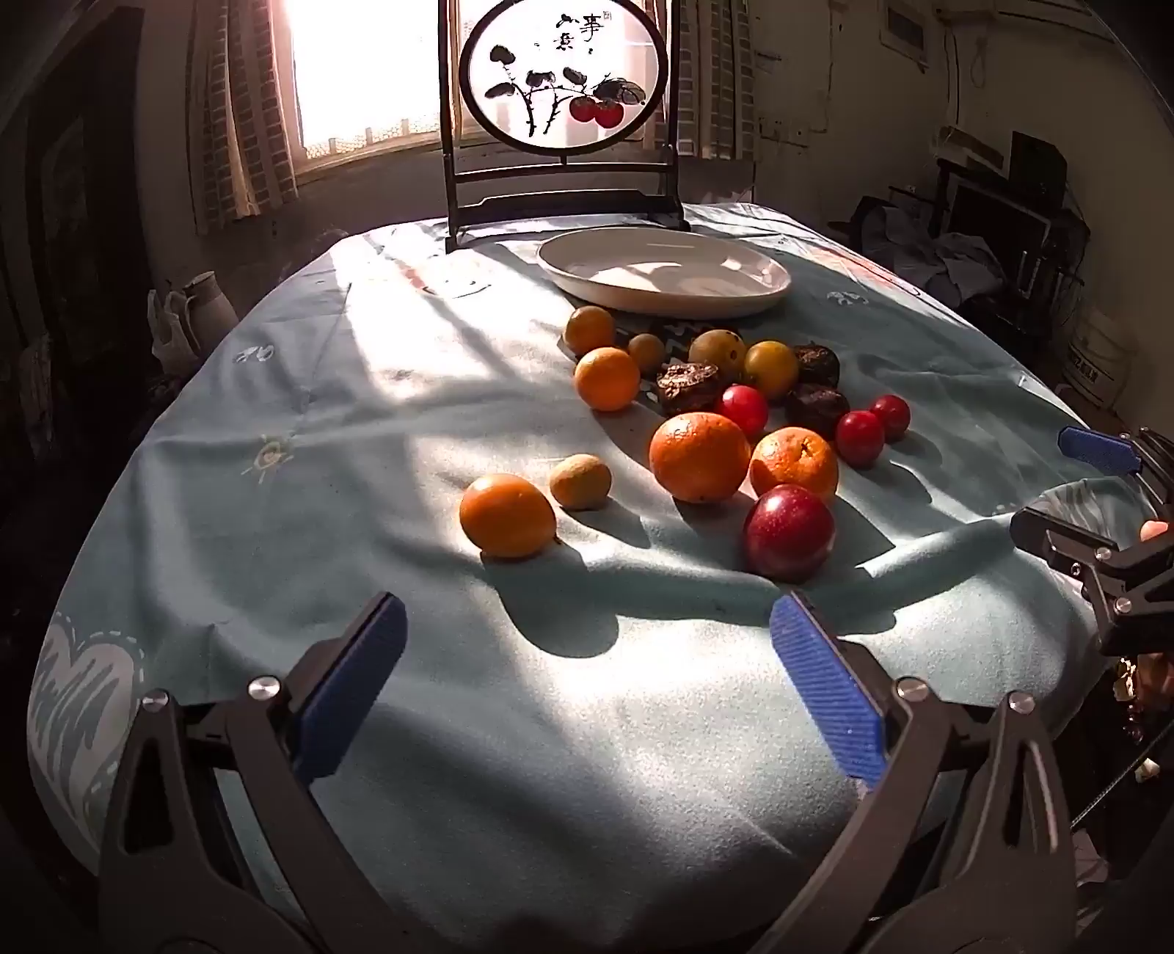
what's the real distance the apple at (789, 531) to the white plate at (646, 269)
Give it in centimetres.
roughly 38.0 centimeters
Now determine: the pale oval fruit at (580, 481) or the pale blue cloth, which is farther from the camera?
the pale oval fruit
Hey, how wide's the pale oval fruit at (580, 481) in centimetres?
roughly 2.8 centimeters
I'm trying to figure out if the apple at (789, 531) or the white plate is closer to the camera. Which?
the apple
